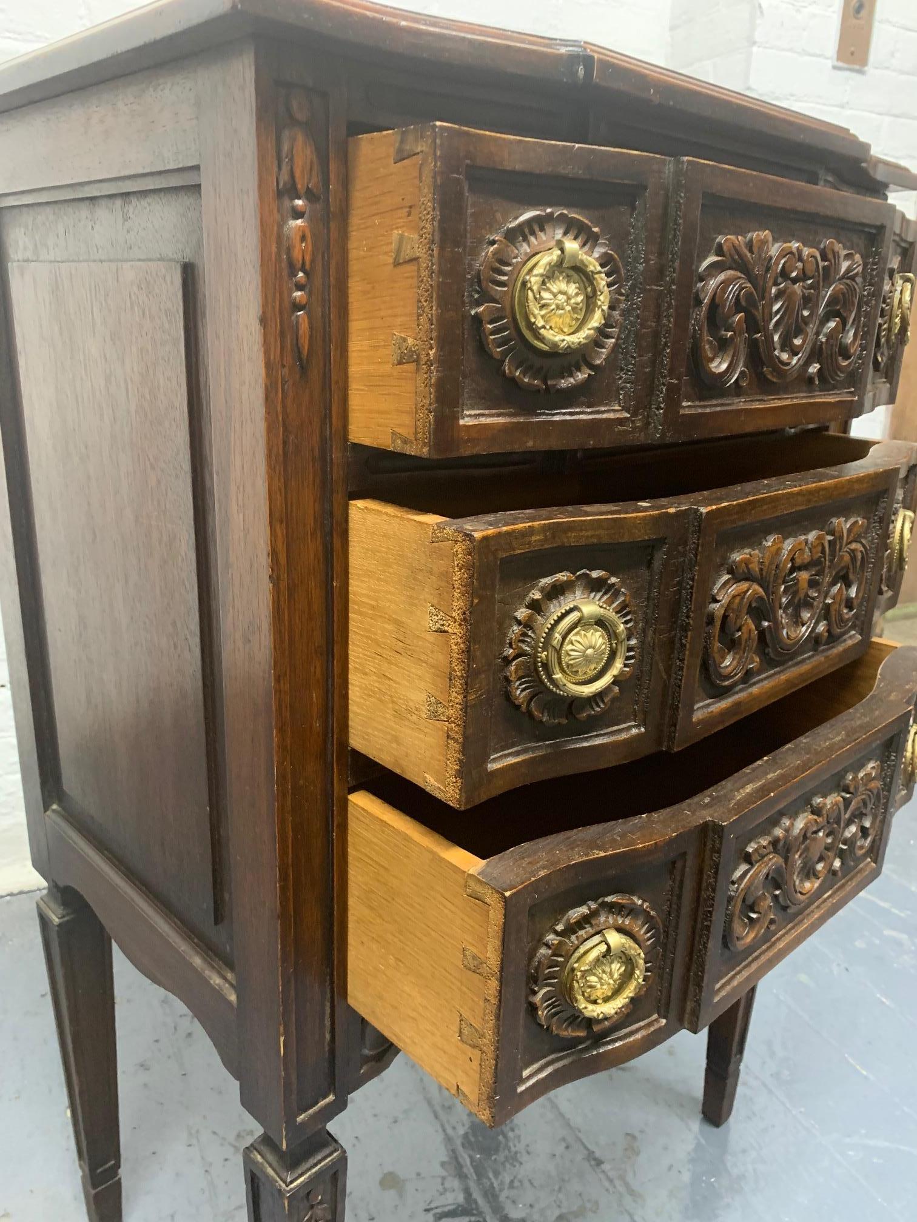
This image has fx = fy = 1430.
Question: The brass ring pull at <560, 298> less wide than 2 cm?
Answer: no

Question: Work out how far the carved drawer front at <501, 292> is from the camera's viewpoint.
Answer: 65.8 cm

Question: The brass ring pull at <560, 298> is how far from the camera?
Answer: 67.6 cm

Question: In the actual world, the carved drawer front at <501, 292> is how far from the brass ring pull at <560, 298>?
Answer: 3.3 cm

